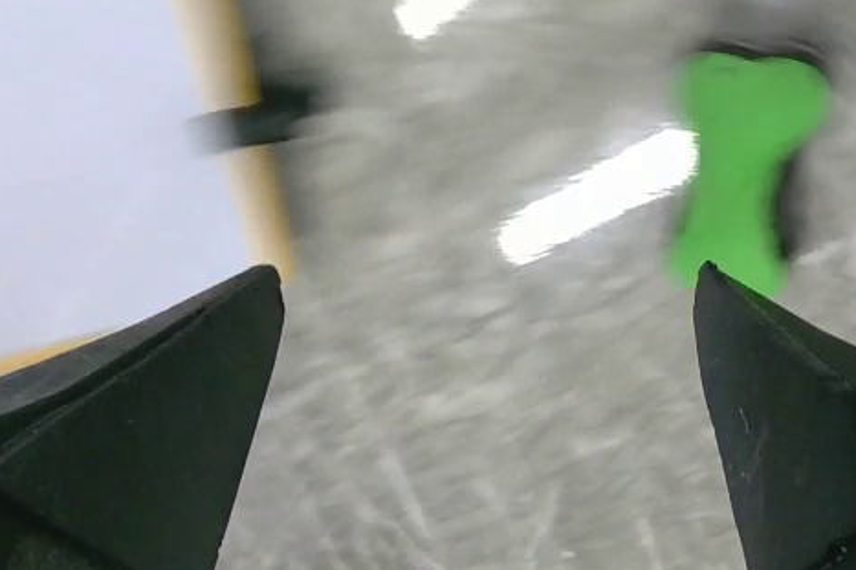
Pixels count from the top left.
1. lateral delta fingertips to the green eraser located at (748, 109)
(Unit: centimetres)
right by 7 centimetres
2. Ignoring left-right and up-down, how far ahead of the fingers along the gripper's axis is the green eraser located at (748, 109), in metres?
0.06 metres
